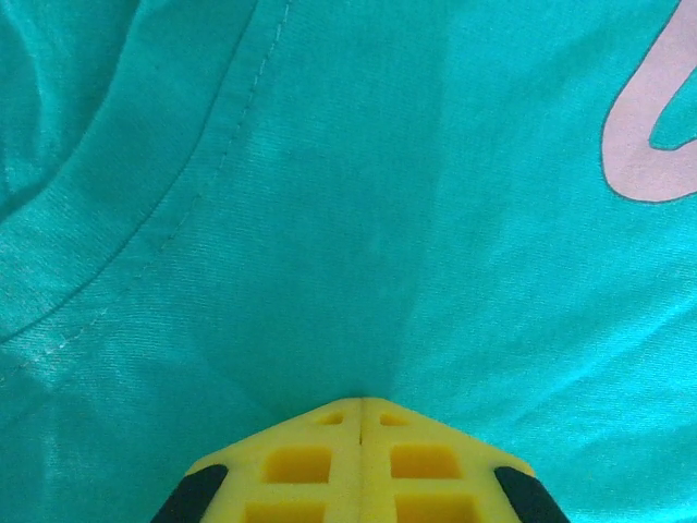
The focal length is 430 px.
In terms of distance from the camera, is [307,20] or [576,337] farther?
[576,337]

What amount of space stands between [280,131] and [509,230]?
1.96 inches

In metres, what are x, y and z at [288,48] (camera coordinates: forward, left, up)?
(0.074, 0.012, 0.037)

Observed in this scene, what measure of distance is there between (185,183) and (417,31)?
0.050 m

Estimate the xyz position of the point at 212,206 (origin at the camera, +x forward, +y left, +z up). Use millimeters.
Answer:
(78, 26, 10)

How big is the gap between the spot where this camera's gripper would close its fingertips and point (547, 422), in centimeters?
4.5

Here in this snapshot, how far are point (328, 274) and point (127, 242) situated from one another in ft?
0.121

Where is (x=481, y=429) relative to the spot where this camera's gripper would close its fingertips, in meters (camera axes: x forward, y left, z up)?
(0.005, -0.028, -0.004)

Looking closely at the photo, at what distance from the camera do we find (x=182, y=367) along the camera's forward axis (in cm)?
8.3

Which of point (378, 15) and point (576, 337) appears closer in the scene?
point (378, 15)

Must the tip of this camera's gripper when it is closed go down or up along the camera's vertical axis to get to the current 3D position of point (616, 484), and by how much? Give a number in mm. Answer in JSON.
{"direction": "down", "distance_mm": 22}

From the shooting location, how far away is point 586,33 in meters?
0.083

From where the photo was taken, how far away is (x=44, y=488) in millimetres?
81

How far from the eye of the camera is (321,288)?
0.279 feet

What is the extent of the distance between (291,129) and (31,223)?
0.047 m

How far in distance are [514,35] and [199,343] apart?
8.4 centimetres

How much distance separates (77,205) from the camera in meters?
0.072

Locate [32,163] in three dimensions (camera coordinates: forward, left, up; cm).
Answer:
(7.2, 5.5, 1.7)

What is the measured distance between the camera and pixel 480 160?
8.5 centimetres

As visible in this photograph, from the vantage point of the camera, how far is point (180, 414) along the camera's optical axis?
0.278ft

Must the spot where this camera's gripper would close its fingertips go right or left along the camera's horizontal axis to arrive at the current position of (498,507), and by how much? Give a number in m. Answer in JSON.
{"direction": "right", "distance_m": 0.017}

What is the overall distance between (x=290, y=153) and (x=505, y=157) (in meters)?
0.043

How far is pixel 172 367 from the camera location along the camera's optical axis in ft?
0.271

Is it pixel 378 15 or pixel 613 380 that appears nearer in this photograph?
pixel 378 15

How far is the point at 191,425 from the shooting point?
0.085 metres
